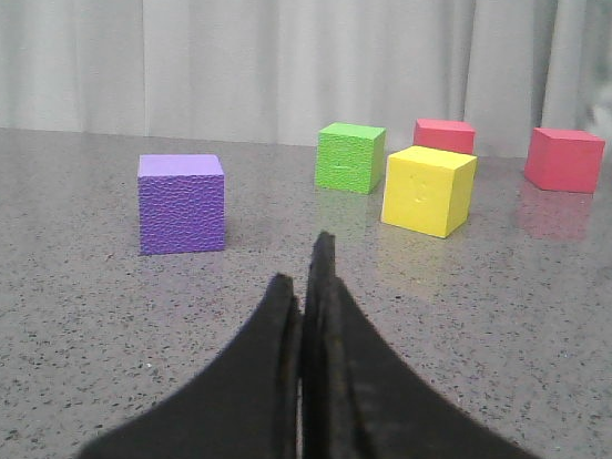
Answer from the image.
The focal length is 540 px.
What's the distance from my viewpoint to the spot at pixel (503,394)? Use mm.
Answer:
Estimated at 276 mm.
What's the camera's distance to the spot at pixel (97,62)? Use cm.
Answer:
About 72.2 cm.
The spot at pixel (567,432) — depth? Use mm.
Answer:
About 252 mm.
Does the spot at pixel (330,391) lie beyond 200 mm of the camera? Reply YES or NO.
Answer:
NO.
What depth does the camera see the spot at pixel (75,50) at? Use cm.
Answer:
About 72.1 cm from the camera.
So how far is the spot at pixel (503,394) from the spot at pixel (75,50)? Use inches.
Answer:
Roughly 26.8 in in a straight line.
